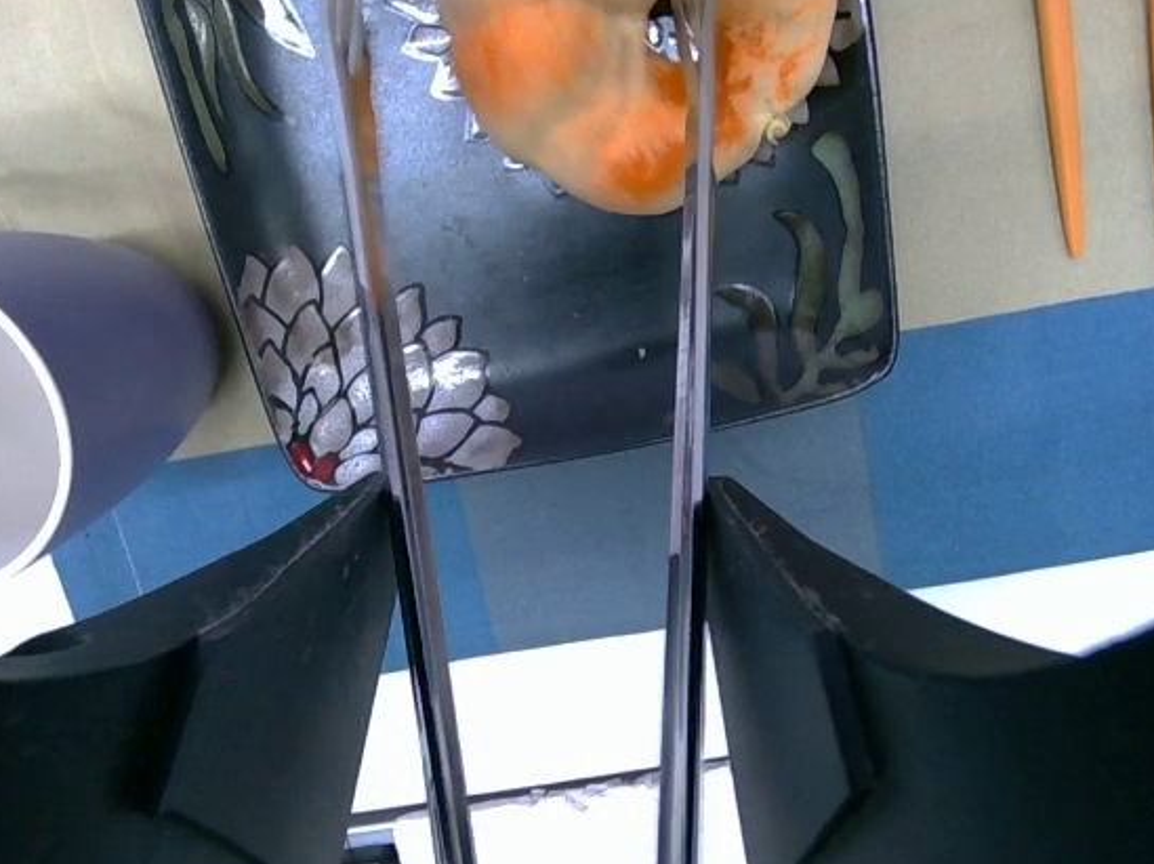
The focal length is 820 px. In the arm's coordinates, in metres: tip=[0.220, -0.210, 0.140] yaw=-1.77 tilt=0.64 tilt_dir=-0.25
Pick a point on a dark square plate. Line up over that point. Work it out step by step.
Dark square plate: at (541, 297)
Where the gripper would land: (555, 362)
Error right in the picture ≈ -0.005 m
Error up in the picture ≈ 0.019 m
Picture right, in the arm's axes = (cos(yaw), sin(yaw)) = (cos(-1.77), sin(-1.77)) = (-0.198, -0.980)
Picture up, in the arm's axes = (-sin(yaw), cos(yaw)) = (0.980, -0.198)
Move = error right * picture right + error up * picture up = -0.005 * (-0.198, -0.980) + 0.019 * (0.980, -0.198) = (0.020, 0.001) m
New position = tip + move = (0.220, -0.210) + (0.020, 0.001) = (0.240, -0.209) m
Length of the move = sqrt(0.020^2 + 0.001^2) = 0.02002 m
Already lined up (within 0.02 m)? 0.02002 >= 0.02, so no
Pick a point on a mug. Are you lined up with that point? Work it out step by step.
Mug: at (70, 356)
Where the gripper would land: (555, 362)
Error right in the picture ≈ -0.108 m
Error up in the picture ≈ 0.017 m
Picture right, in the arm's axes = (cos(yaw), sin(yaw)) = (cos(-1.77), sin(-1.77)) = (-0.198, -0.980)
Picture up, in the arm's axes = (-sin(yaw), cos(yaw)) = (0.980, -0.198)
Move = error right * picture right + error up * picture up = -0.108 * (-0.198, -0.980) + 0.017 * (0.980, -0.198) = (0.038, 0.102) m
New position = tip + move = (0.220, -0.210) + (0.038, 0.102) = (0.258, -0.108) m
Length of the move = sqrt(0.038^2 + 0.102^2) = 0.109 m
Lined up (within 0.02 m)? 0.109 >= 0.02, so no
